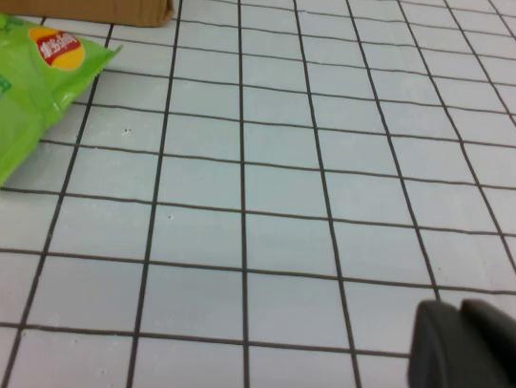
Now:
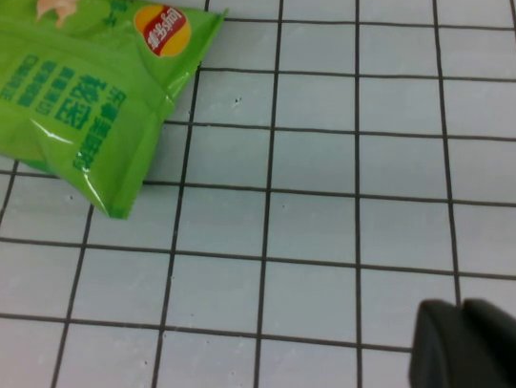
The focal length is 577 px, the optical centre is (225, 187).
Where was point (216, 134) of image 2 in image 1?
[102, 155]
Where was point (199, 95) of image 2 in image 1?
[88, 124]
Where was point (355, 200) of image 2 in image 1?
[241, 214]
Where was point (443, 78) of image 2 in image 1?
[317, 128]
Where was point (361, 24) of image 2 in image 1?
[244, 86]
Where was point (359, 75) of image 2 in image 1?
[243, 121]
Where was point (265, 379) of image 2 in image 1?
[141, 378]
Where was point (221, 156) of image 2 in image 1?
[107, 172]
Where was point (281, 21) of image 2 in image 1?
[172, 78]
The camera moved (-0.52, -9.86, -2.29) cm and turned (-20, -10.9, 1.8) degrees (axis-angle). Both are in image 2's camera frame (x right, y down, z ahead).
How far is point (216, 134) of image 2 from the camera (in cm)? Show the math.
Same point in image 1: (102, 155)
Lens distortion: small
Without the rotation = (102, 155) rotated by (20, 10.9, -1.8) degrees = (205, -55)
Parallax in y = -55 − 134 = -189 px
Pixels from centre = -55 − 187 = -242 px
Depth = (focal length × move down − pixels from centre × move ahead) ÷ parallax = (577 × (-9.86) − (-242) × (-2.29)) ÷ (-189) = (-5689.22 − 554.18) ÷ (-189) = -6243.4 ÷ (-189) = 33.0 cm
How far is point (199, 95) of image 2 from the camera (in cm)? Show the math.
Same point in image 1: (88, 124)
Lens distortion: small
Without the rotation = (88, 124) rotated by (20, 10.9, -1.8) degrees = (188, -90)
Parallax in y = -90 − 95 = -185 px
Pixels from centre = -90 − 187 = -277 px
Depth = (focal length × move down − pixels from centre × move ahead) ÷ parallax = (577 × (-9.86) − (-277) × (-2.29)) ÷ (-185) = (-5689.22 − 634.33) ÷ (-185) = -6323.55 ÷ (-185) = 34.2 cm
